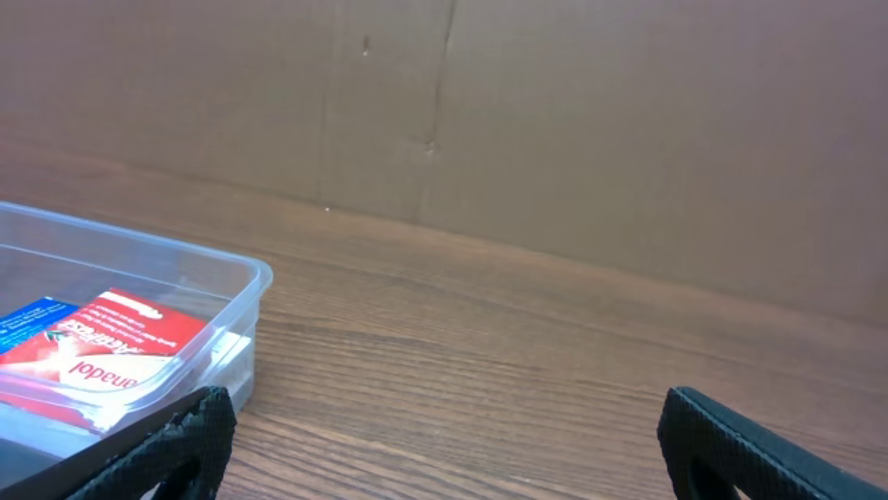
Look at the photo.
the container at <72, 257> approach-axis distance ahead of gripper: 8.5 inches
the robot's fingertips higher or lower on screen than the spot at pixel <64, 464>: Higher
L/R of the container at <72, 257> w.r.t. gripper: Left
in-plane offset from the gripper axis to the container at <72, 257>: Left by 10.5 inches; down by 2.7 inches
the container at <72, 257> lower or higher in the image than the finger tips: Higher
